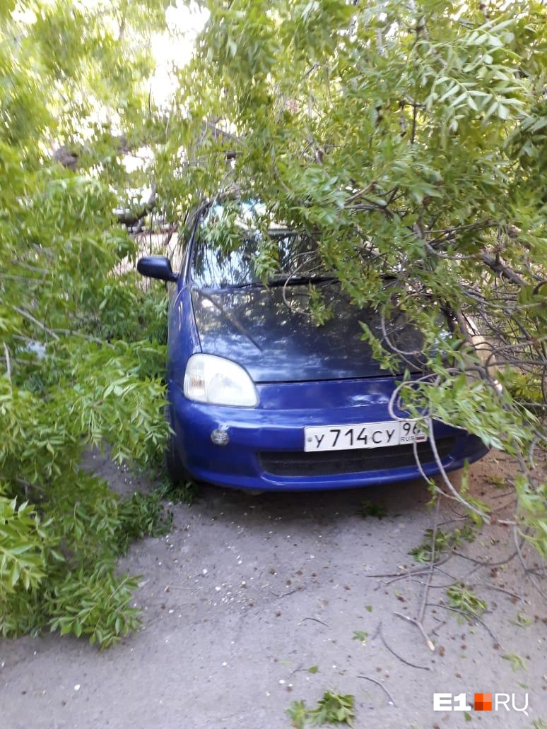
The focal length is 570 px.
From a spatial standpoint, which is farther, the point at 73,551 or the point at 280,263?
the point at 280,263

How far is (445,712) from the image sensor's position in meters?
2.01

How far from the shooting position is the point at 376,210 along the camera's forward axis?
2.45 meters

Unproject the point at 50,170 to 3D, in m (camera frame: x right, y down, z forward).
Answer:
(-0.84, -0.73, 2.15)

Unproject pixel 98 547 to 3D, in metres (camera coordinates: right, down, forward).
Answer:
(-0.78, 0.82, 2.55)

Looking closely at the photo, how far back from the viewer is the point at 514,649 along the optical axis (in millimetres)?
2277

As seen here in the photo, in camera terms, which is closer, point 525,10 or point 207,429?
point 525,10

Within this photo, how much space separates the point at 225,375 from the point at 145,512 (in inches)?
34.1

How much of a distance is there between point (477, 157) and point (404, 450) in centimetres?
152

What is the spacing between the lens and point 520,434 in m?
2.03

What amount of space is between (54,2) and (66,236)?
140 cm

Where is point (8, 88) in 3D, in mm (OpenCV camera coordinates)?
(-953, -993, 2055)

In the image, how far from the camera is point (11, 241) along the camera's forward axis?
2033 millimetres

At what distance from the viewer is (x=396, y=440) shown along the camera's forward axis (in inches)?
113

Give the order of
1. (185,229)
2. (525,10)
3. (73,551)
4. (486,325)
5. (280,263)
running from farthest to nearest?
(185,229) → (280,263) → (486,325) → (73,551) → (525,10)

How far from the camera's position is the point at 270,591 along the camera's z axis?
263 cm

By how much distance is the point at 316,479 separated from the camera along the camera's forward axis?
115 inches

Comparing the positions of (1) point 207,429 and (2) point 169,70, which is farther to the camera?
(2) point 169,70

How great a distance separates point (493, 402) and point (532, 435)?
1.08 feet

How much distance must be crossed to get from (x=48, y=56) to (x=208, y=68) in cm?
76

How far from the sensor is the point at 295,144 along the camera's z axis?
2828 millimetres

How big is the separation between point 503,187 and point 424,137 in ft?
1.20

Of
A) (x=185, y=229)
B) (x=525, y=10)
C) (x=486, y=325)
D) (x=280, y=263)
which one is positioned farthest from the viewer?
(x=185, y=229)
